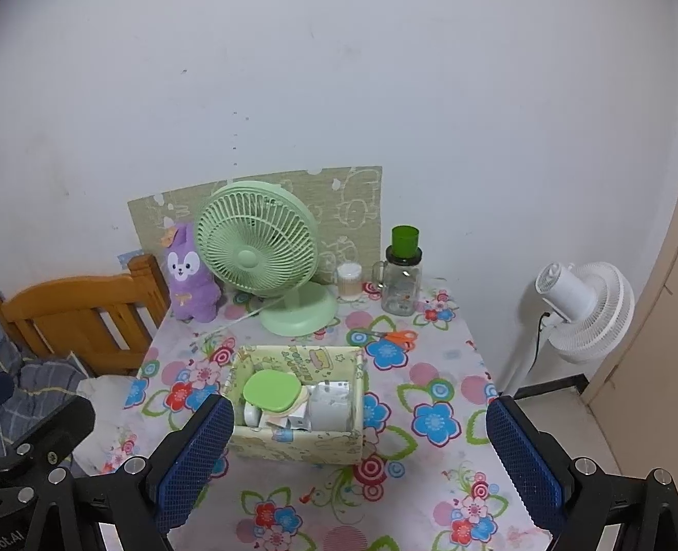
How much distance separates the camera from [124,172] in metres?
0.588

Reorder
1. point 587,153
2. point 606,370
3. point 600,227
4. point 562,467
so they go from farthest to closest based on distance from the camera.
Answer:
point 606,370, point 600,227, point 587,153, point 562,467

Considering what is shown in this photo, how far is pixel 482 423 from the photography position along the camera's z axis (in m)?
0.434

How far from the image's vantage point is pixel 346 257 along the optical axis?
758mm

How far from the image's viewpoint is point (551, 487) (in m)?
0.052

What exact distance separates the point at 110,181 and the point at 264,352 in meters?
0.572

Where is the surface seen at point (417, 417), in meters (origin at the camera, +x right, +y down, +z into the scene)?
(0.125, 0.226, 0.460)

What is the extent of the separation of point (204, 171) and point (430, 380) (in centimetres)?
62.1

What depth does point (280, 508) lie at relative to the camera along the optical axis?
1.138ft

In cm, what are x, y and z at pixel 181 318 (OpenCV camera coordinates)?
(-38.1, 9.4, 69.2)

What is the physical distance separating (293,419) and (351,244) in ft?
1.396

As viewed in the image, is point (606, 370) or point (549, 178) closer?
point (549, 178)

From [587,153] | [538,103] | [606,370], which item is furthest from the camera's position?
[606,370]

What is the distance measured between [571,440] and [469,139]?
1.313 metres

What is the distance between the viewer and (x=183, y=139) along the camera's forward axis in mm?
571

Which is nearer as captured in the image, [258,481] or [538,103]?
[258,481]

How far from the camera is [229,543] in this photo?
0.974 feet

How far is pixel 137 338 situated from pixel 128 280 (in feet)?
0.734

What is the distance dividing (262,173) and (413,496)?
648 mm

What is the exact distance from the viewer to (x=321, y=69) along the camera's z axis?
519 millimetres

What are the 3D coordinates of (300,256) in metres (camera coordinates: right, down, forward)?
(-0.061, -0.030, 0.498)

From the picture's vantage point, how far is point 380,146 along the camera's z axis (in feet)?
2.014

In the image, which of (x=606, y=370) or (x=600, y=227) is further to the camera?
(x=606, y=370)
